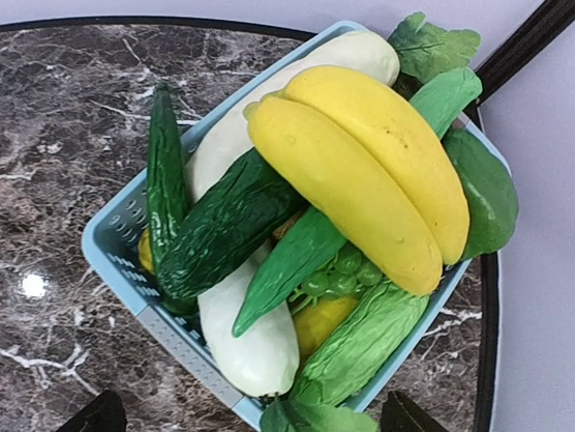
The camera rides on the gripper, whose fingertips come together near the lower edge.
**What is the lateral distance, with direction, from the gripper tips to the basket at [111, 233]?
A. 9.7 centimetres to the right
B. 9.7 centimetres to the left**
B. 9.7 centimetres to the left

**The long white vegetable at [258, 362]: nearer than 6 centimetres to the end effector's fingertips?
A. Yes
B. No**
B. No

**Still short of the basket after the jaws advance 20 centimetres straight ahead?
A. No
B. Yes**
A. No

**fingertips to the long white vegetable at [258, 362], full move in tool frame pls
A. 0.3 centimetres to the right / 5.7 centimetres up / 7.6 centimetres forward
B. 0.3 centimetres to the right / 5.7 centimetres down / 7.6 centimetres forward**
B. 0.3 centimetres to the right / 5.7 centimetres down / 7.6 centimetres forward

